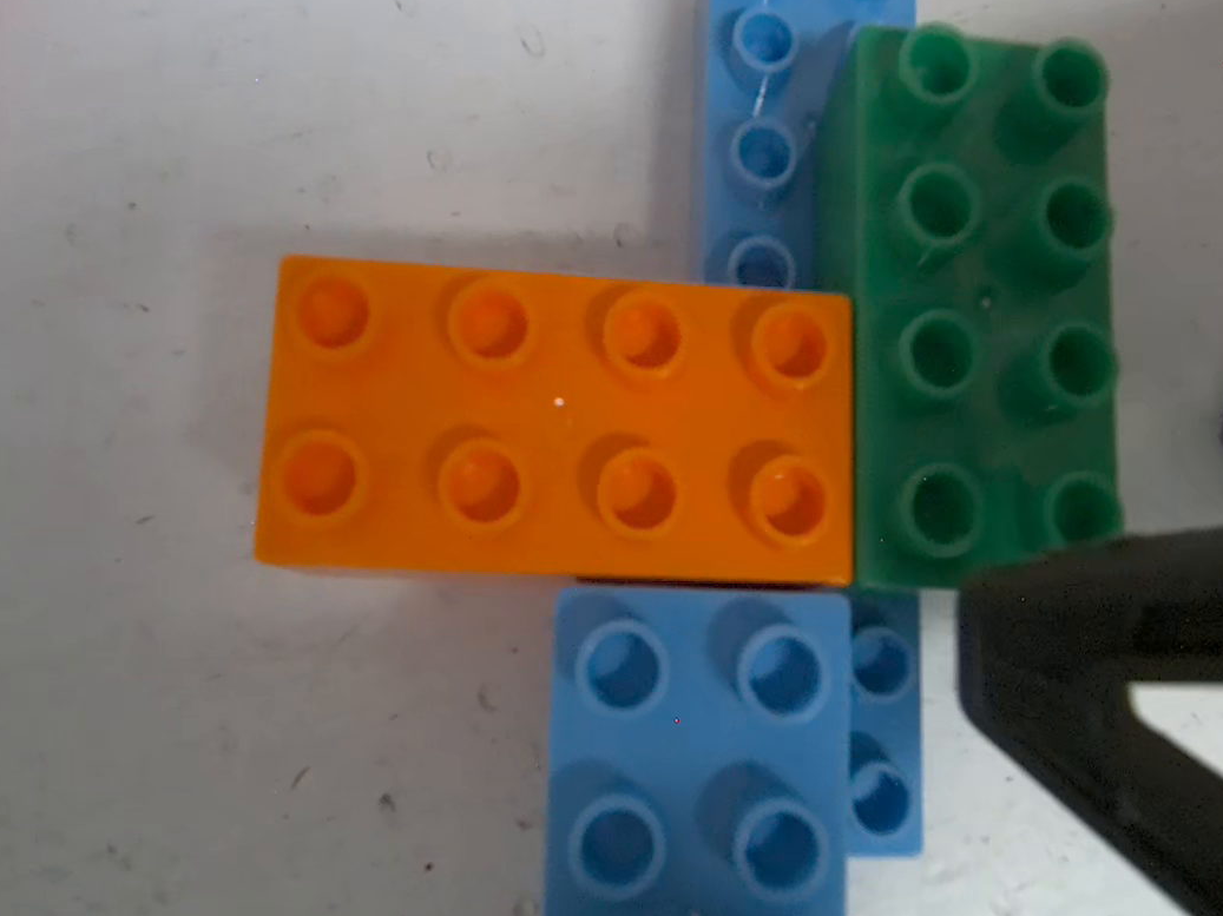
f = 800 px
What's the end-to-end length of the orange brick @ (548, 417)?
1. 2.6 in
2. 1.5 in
1

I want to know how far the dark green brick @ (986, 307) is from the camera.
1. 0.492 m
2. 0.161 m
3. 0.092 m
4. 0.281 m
3

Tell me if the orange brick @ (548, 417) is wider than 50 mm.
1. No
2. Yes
1

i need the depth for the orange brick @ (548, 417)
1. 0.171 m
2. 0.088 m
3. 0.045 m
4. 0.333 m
2

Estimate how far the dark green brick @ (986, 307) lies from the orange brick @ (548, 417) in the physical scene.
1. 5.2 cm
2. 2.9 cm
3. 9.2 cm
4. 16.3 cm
1

